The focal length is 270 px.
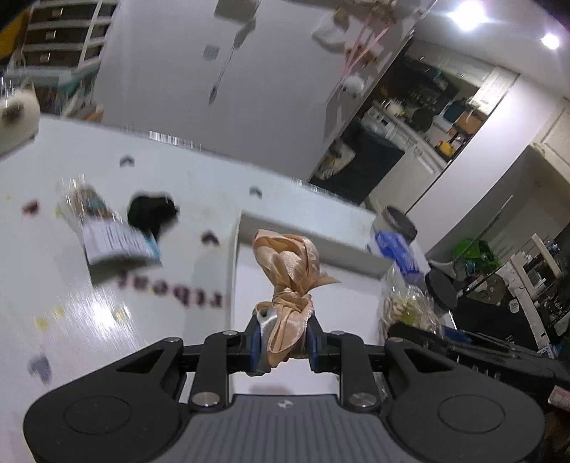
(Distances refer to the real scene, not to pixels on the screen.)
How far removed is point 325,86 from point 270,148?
387 millimetres

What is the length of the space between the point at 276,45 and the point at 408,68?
259.8 centimetres

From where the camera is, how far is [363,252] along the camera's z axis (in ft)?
1.54

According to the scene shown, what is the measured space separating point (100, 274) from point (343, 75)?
1119 millimetres

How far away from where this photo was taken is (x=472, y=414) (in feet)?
0.15

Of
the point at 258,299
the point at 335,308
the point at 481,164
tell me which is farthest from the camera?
the point at 481,164

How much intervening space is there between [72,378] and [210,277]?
0.22 metres

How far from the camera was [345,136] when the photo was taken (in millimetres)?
1208

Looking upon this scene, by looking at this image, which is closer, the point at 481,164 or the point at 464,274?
the point at 481,164

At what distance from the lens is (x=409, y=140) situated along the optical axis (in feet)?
6.88

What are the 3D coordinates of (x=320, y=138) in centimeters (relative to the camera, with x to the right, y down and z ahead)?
(16.9, -57.1, 114.5)

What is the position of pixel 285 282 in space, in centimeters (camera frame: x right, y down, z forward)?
(0.1, 1.3, 15.7)

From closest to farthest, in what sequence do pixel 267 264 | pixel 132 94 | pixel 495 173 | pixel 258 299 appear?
pixel 267 264 < pixel 258 299 < pixel 132 94 < pixel 495 173

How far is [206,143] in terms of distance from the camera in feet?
3.58

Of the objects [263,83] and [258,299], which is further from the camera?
[263,83]

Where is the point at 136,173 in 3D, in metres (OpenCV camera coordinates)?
(-0.254, -0.150, 0.391)

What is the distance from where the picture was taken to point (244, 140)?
1109mm

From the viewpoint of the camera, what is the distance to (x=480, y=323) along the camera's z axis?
131.1 centimetres

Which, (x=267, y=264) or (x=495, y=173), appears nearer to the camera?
(x=267, y=264)

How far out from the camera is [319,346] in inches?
4.08

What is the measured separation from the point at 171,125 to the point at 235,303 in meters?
1.03

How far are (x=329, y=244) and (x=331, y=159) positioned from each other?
0.99 meters

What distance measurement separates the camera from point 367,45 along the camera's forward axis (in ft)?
2.55
